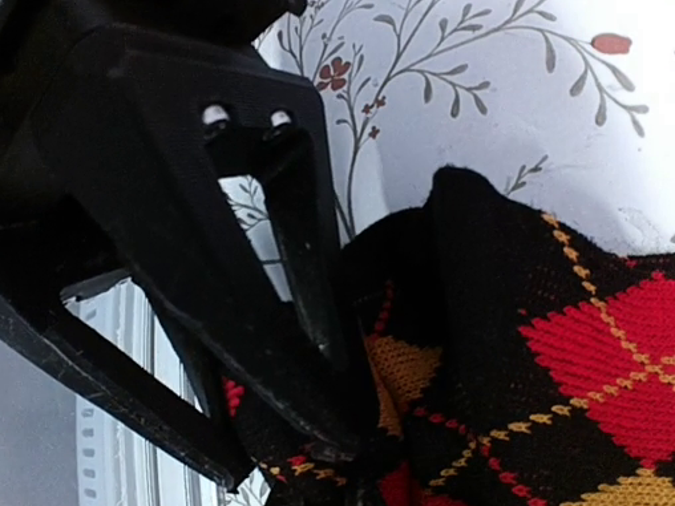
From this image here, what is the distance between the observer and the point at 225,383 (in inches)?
4.18

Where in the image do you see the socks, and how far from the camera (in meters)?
(638, 369), 0.067 meters

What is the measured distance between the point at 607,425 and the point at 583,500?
0.013 metres

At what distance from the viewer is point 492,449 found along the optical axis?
7.1 centimetres

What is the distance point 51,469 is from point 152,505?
0.134m

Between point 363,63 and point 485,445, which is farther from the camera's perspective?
point 363,63

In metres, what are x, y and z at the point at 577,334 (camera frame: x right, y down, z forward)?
(0.043, 0.014, 0.072)

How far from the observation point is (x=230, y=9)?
7.9 centimetres

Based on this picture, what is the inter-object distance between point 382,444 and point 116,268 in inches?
3.07

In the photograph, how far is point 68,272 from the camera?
0.095 m

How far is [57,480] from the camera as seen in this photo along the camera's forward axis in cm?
22.0

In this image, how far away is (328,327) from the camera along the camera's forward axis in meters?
0.090

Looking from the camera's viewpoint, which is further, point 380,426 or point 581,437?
point 380,426

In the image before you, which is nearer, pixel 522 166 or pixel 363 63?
pixel 522 166

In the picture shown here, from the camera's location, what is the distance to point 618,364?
0.226 ft

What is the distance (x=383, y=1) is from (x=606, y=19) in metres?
0.084

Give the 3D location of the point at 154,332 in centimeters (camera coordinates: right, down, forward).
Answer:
(-8.0, 3.5, 18.5)

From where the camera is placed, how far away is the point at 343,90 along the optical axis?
0.151 m
